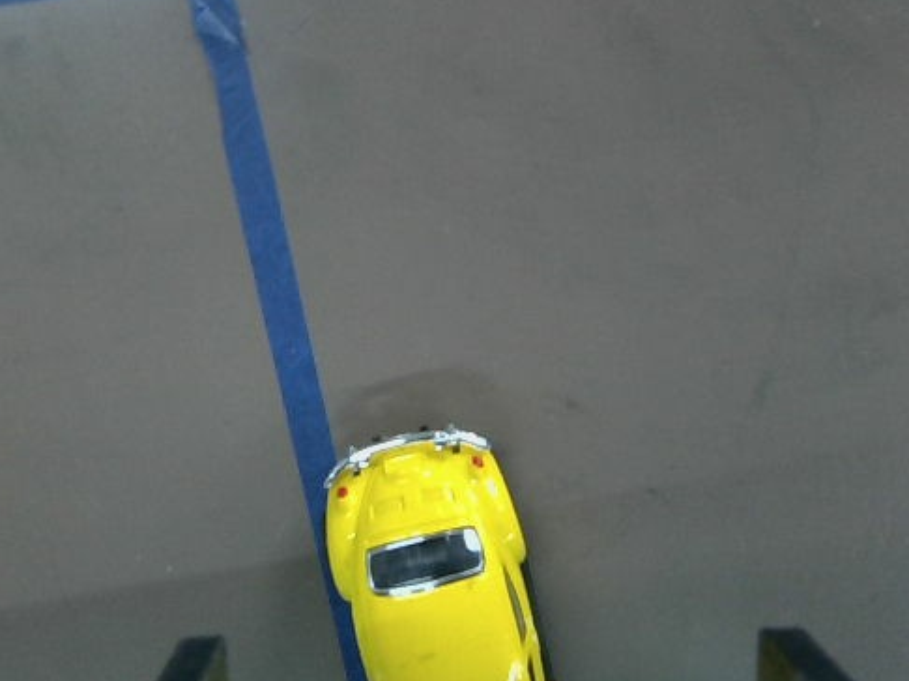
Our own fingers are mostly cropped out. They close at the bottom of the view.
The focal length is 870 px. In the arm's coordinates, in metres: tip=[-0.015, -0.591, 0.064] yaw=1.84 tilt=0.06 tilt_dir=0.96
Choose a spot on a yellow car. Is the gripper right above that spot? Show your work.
Yellow car: pixel (425, 536)
Where the gripper would land: (473, 588)
Offset right in the picture ≈ -0.010 m
Offset up in the picture ≈ 0.010 m
Picture right, in the arm's axes = (cos(yaw), sin(yaw)) = (cos(1.84), sin(1.84)) = (-0.266, 0.964)
Picture up, in the arm's axes = (-sin(yaw), cos(yaw)) = (-0.964, -0.266)
Move = offset right * picture right + offset up * picture up = -0.010 * (-0.266, 0.964) + 0.010 * (-0.964, -0.266) = (-0.007, -0.012) m
New position = tip + move = (-0.015, -0.591) + (-0.007, -0.012) = (-0.022, -0.603) m
Length of the move = sqrt((-0.007)^2 + (-0.012)^2) = 0.014 m
Lined up (within 0.02 m)? 0.014 < 0.02, so yes
